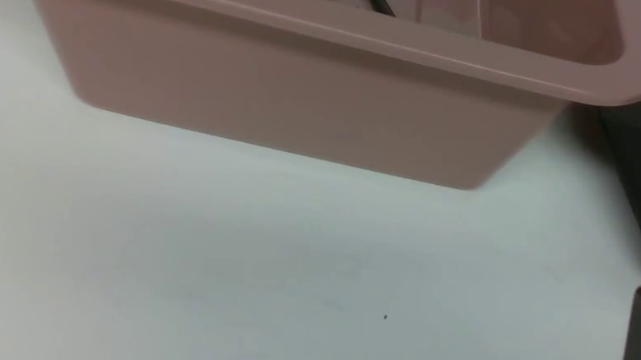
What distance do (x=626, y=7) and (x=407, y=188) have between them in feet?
0.350

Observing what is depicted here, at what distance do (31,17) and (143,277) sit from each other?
0.443 feet

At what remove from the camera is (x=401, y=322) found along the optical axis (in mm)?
255

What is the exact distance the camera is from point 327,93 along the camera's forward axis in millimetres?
253

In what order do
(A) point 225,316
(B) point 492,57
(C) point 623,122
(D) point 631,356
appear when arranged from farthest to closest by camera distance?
1. (C) point 623,122
2. (A) point 225,316
3. (B) point 492,57
4. (D) point 631,356

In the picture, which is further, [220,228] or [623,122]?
[623,122]

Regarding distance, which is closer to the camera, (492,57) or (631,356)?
(631,356)

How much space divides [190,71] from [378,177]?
8.6 cm

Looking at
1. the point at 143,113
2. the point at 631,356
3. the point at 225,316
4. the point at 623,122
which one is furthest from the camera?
the point at 623,122

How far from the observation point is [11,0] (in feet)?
1.056

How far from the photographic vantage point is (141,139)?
0.286m

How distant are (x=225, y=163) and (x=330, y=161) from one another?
0.041 m

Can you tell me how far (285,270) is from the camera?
260 mm

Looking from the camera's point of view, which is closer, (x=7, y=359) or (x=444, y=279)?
(x=7, y=359)

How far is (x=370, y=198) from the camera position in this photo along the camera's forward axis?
289 millimetres

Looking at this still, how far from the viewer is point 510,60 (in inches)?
8.50

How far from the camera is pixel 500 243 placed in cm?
28.7

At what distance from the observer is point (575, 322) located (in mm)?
269

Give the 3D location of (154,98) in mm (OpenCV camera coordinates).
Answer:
(-60, -30, 276)

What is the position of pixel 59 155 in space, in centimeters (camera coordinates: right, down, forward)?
(-9.2, -0.9, 27.4)

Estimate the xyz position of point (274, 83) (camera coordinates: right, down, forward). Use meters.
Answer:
(-0.016, -0.033, 0.253)

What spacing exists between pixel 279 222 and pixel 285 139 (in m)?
0.034

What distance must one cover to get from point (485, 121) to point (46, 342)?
0.154m
